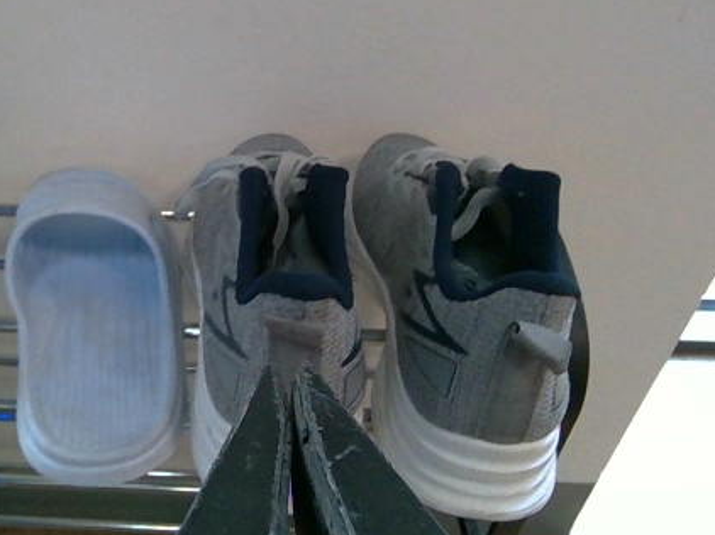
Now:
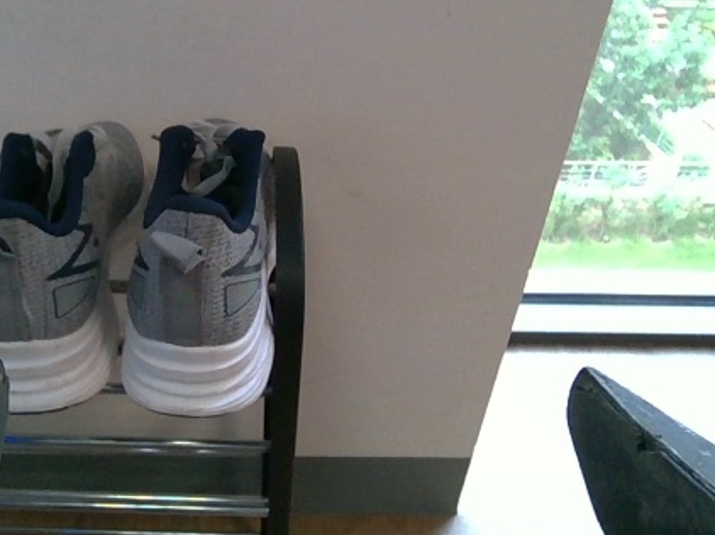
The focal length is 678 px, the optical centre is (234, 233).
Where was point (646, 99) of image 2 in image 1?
hidden
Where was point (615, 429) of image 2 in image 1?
on the gripper
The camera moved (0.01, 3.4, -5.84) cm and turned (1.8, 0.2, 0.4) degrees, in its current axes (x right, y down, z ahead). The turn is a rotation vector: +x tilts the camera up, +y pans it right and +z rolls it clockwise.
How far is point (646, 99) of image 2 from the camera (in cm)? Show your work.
Match in image 1: hidden, so can't triangulate
Depth ≈ 99.5 cm
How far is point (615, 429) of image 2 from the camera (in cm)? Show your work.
Match in image 1: it moves with the camera, so can't triangulate
Depth ≈ 8.7 cm
